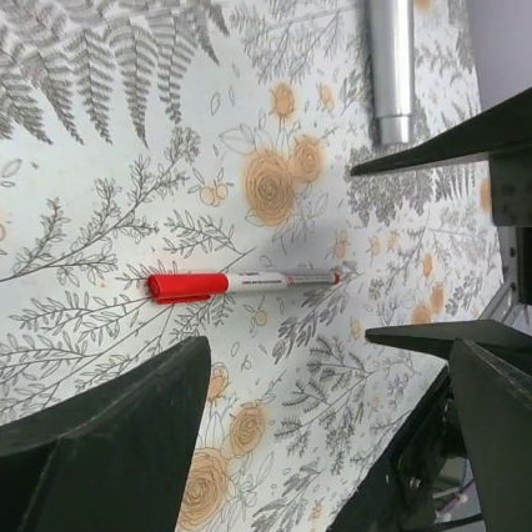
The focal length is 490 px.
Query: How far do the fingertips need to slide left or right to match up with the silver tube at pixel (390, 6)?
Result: 39 mm to the right
